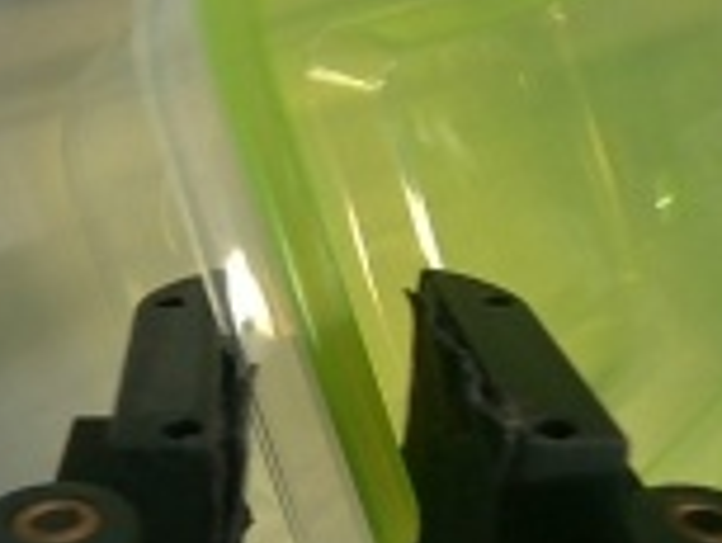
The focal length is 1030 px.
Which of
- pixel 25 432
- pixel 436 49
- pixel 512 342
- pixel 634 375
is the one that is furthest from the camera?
pixel 634 375

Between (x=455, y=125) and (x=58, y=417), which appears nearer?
(x=58, y=417)

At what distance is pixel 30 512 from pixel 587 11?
0.133 metres

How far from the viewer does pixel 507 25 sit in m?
0.165

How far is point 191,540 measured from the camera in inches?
2.97

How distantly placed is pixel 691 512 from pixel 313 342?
0.113ft

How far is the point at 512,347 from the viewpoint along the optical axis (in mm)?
90

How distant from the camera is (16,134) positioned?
14.3 centimetres

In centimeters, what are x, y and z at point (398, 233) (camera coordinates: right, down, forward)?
(0.5, -0.5, 15.2)

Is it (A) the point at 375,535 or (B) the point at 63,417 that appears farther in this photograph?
(B) the point at 63,417

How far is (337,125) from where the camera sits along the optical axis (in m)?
0.143

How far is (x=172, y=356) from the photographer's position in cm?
9.0

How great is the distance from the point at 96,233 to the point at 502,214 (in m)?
0.064

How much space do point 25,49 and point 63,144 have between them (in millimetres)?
15

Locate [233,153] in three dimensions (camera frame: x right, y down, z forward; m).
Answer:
(-0.011, -0.010, 0.090)

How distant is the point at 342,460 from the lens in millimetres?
93

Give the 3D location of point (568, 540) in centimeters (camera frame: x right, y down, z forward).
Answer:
(1.5, 2.0, 7.7)

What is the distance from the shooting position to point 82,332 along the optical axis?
14.1 cm

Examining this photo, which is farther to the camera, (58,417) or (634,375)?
(634,375)

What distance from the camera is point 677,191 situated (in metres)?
0.186

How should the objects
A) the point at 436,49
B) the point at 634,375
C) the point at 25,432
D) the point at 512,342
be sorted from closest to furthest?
1. the point at 512,342
2. the point at 25,432
3. the point at 436,49
4. the point at 634,375
